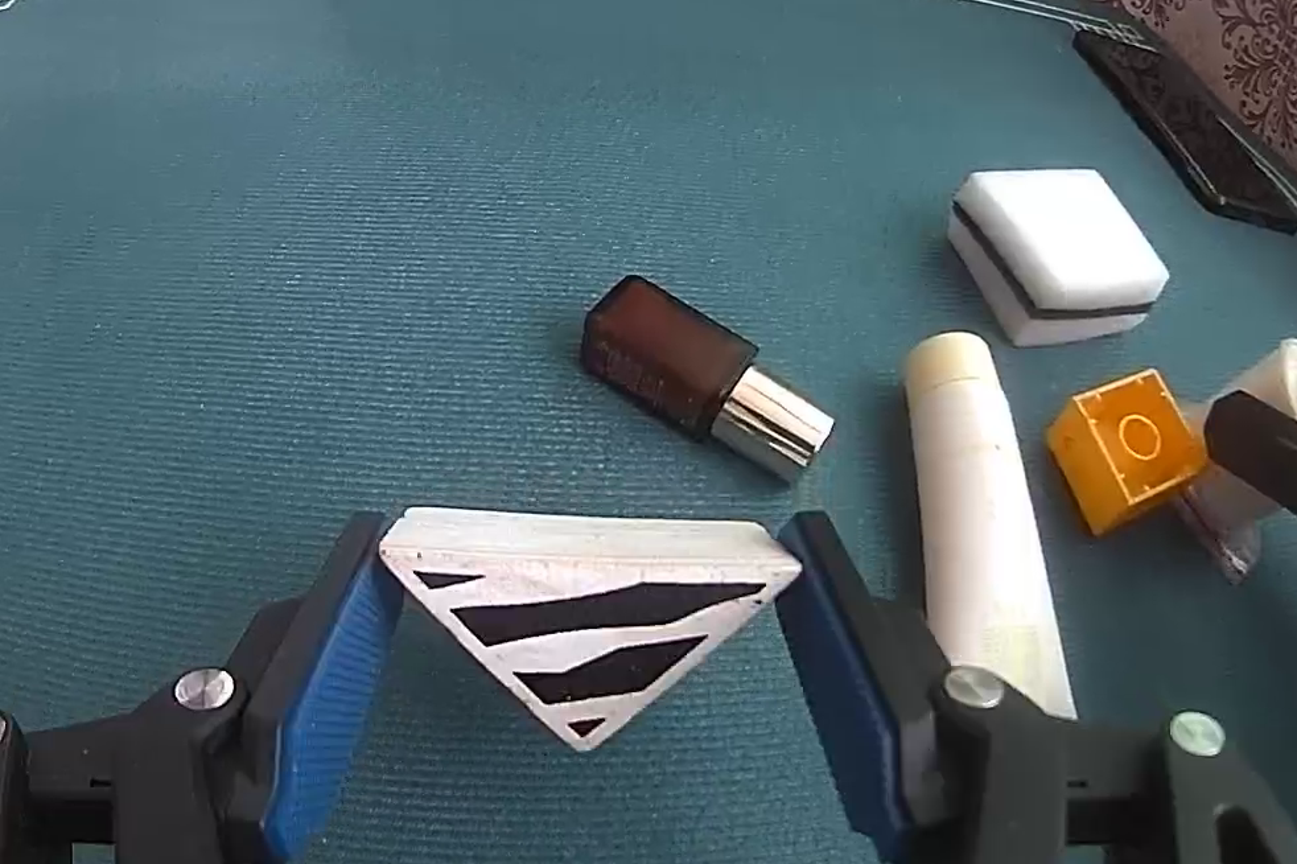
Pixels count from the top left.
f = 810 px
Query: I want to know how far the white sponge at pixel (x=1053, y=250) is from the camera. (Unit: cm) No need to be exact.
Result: 20
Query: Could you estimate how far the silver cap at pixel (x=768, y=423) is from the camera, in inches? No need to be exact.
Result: 7
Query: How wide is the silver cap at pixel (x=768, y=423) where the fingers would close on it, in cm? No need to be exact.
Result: 2
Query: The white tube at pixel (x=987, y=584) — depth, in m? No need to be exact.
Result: 0.14
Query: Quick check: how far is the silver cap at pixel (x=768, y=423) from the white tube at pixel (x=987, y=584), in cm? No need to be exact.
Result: 6
